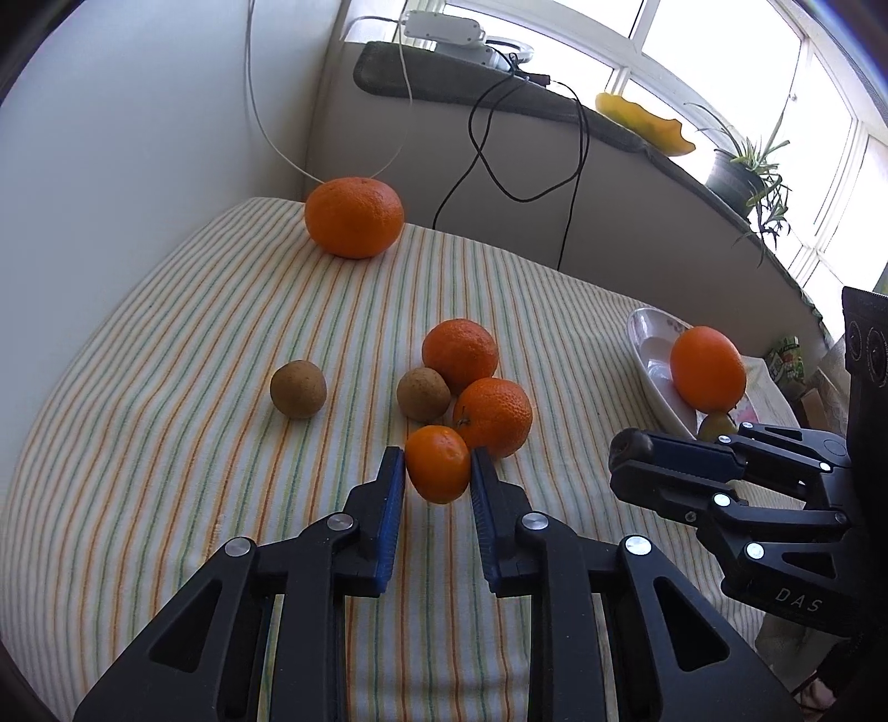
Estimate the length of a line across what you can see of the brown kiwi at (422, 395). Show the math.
Physical span ≈ 2.3 cm
Edges: (399, 407), (446, 384)
Span in pixels = sqrt((446 - 399)^2 + (407 - 384)^2) = 52 px
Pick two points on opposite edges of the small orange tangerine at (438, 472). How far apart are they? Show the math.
Physical span ≈ 2.9 cm
Edges: (434, 425), (441, 504)
Span in pixels = sqrt((441 - 434)^2 + (504 - 425)^2) = 79 px
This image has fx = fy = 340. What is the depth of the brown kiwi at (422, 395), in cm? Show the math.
Depth = focal length * physical span / span in pixels = 340 * 2.3 / 52 = 15.0 cm
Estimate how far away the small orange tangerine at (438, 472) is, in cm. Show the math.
Depth = focal length * physical span / span in pixels = 340 * 2.9 / 79 = 12.5 cm
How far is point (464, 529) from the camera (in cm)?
12.5
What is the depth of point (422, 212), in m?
0.457
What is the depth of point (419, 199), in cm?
44.2
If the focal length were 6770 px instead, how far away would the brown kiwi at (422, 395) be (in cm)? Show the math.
Depth = focal length * physical span / span in pixels = 6770 * 2.3 / 52 = 299.4 cm
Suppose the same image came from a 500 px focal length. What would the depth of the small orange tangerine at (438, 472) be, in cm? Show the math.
Depth = focal length * physical span / span in pixels = 500 * 2.9 / 79 = 18.4 cm
